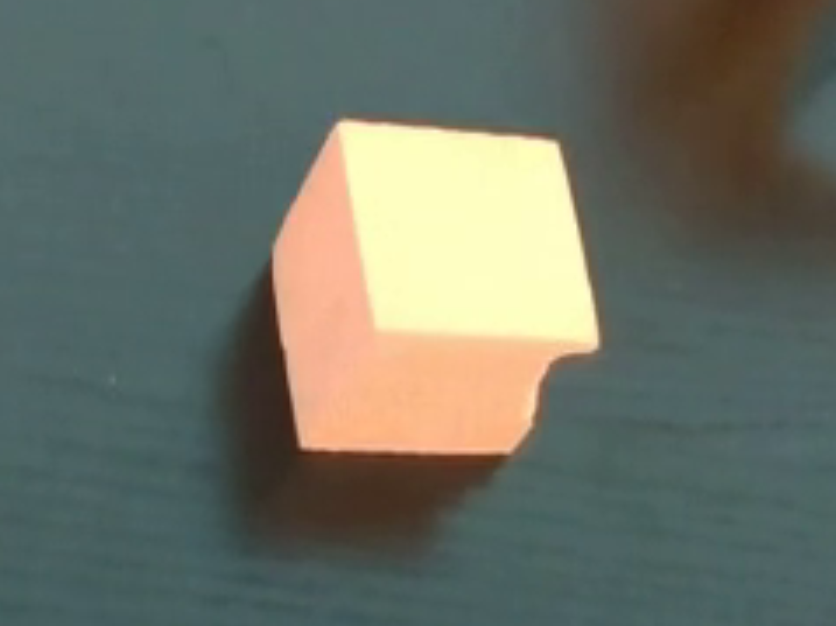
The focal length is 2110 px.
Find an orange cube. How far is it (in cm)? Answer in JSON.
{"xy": [431, 285], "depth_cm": 30.6}
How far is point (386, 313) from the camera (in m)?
0.301
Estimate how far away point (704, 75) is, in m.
0.400
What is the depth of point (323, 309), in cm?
31.9
